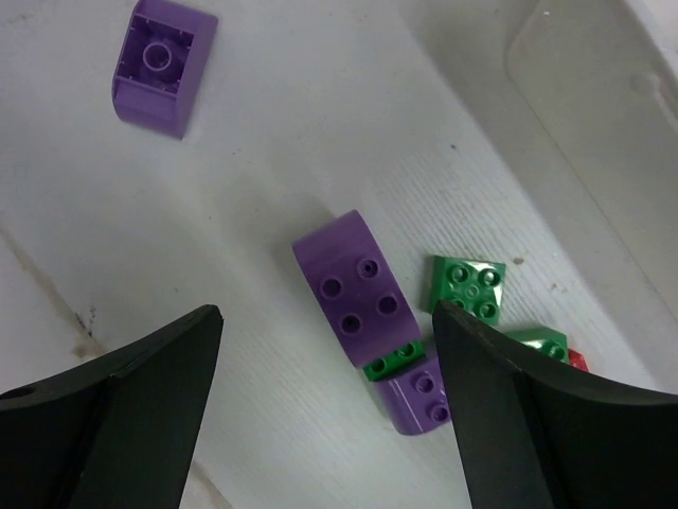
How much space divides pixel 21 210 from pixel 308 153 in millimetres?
152

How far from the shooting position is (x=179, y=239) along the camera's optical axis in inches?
8.59

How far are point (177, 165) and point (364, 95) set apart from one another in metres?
0.10

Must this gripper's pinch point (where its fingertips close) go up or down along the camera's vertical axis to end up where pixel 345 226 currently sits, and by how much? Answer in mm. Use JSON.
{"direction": "up", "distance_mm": 32}

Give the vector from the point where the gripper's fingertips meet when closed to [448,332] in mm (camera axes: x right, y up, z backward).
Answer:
(38, -4, 20)

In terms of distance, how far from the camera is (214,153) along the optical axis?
0.22 meters

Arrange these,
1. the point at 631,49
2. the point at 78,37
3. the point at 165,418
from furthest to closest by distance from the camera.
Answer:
the point at 78,37 → the point at 631,49 → the point at 165,418

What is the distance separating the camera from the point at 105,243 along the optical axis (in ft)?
0.71

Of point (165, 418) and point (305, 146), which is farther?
point (305, 146)

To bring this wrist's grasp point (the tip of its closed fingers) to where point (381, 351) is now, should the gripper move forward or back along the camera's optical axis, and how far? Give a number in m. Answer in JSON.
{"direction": "forward", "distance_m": 0.030}

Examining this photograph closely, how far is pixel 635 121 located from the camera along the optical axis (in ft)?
0.52

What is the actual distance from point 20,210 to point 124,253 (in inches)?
2.26

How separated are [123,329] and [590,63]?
0.810 ft

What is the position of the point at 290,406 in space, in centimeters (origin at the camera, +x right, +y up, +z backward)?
(-2.7, -8.0, -22.6)

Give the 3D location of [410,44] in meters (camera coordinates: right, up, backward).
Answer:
(0.036, 0.111, -0.217)

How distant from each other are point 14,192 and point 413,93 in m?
0.21

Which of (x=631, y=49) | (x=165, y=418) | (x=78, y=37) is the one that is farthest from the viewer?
(x=78, y=37)

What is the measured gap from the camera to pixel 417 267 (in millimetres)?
224

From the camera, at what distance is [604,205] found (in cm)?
21.6

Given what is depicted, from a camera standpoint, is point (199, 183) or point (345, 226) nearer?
point (345, 226)

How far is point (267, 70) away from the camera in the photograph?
215 millimetres

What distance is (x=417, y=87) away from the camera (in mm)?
218

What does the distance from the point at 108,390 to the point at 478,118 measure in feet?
0.68

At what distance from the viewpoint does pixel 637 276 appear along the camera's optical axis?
0.749 ft

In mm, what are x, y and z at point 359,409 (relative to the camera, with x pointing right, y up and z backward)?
(10, -83, -227)

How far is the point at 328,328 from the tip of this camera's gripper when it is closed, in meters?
0.08
